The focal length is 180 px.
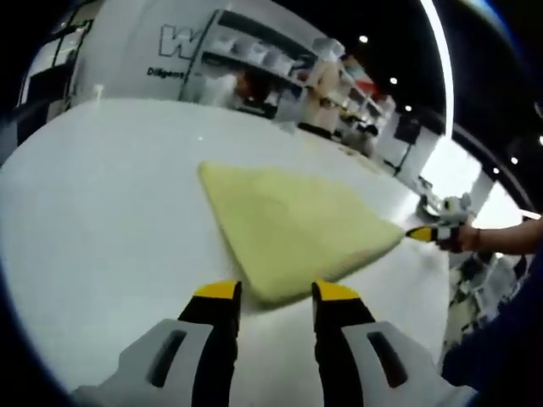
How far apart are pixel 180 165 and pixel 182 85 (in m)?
2.43

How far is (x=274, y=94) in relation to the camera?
8.247ft

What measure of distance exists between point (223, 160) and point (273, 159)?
0.14 meters

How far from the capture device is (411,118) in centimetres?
149.8

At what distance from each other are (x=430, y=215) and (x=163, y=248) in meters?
0.88

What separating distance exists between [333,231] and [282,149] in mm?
354

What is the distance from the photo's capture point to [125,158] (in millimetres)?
203

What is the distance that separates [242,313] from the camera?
0.11m

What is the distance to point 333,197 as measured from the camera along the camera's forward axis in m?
0.36

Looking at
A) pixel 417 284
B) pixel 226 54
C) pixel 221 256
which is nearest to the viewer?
pixel 221 256

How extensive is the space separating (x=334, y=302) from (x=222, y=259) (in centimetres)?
10.4

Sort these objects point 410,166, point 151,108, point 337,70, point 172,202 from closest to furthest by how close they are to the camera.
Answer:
point 172,202 → point 151,108 → point 337,70 → point 410,166

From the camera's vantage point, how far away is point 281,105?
81.31 inches

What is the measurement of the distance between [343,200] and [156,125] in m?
0.48

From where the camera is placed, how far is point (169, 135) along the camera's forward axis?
32.6cm

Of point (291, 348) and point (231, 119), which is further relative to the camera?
point (231, 119)

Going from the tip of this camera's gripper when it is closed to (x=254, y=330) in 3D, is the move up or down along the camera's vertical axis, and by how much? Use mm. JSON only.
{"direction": "down", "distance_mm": 40}

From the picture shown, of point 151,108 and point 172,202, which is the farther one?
point 151,108

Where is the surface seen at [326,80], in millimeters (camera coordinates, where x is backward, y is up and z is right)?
(-1157, 987, 401)

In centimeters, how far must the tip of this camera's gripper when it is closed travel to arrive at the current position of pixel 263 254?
4.5

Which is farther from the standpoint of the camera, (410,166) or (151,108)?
(410,166)

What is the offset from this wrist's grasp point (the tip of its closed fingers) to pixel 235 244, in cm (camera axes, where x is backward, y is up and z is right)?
(-4.2, 1.1, -3.6)

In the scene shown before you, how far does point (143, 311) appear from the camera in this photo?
0.267 ft

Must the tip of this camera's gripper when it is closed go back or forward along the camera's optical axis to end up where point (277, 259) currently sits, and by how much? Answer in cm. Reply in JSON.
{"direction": "forward", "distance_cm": 4.6}

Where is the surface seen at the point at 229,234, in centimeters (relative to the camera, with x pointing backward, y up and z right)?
(-17.4, -3.1, -4.6)

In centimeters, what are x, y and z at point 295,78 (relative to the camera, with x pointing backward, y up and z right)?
(-224.0, 188.9, 29.6)

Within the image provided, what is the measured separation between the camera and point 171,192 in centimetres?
19.3
